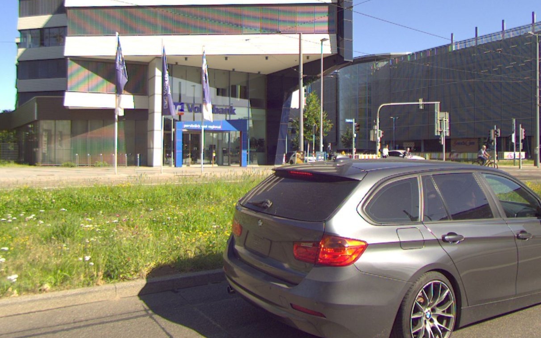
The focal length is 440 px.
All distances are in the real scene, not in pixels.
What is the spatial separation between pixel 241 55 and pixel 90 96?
12231 mm

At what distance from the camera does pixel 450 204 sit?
3.88m

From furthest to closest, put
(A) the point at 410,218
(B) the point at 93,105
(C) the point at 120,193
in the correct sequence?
(B) the point at 93,105, (C) the point at 120,193, (A) the point at 410,218

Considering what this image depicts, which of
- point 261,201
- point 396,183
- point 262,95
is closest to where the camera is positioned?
point 261,201

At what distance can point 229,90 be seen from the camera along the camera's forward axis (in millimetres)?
44584

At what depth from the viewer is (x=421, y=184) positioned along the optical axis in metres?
4.04

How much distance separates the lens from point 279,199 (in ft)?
10.1

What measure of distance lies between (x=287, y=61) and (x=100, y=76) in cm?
1511

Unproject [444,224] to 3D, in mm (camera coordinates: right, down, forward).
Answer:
(1353, 409, 3489)

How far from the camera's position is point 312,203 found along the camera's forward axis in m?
3.09

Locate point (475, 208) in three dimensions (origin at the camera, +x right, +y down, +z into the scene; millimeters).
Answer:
(1750, 320, 3827)

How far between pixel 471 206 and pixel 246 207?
1.96 metres

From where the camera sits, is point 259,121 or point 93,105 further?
point 259,121

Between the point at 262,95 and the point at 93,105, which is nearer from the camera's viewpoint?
the point at 93,105

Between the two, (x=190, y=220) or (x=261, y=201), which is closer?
(x=261, y=201)

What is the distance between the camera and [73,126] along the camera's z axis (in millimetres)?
36203

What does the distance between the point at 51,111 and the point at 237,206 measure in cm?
3734

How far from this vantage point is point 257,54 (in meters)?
33.8

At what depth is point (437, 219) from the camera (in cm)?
388

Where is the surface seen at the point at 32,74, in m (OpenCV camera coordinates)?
(-28.58, -10.89, 51.85)

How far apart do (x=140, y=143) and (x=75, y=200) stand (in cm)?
2752

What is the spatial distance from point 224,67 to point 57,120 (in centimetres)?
1480

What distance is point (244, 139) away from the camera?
37730mm
